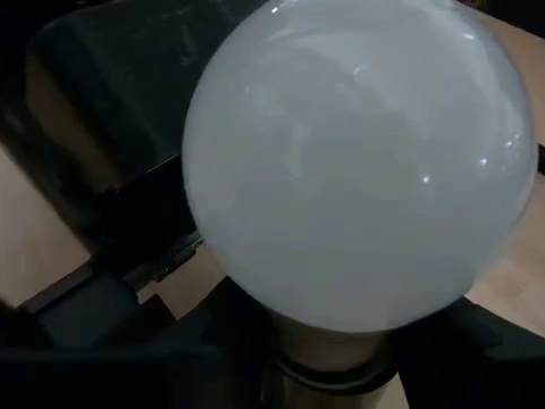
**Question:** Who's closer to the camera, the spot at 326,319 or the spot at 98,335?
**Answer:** the spot at 326,319

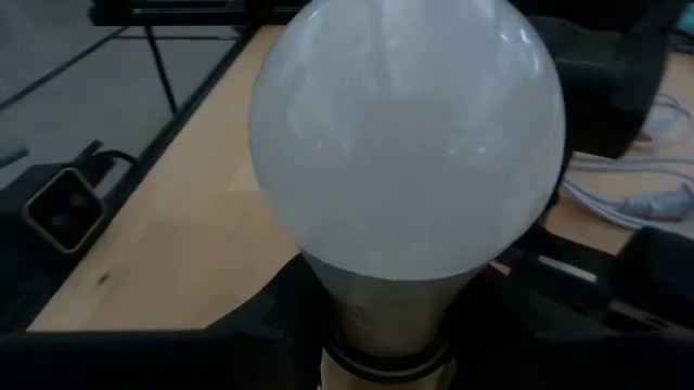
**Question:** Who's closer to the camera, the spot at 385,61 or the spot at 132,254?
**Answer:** the spot at 385,61

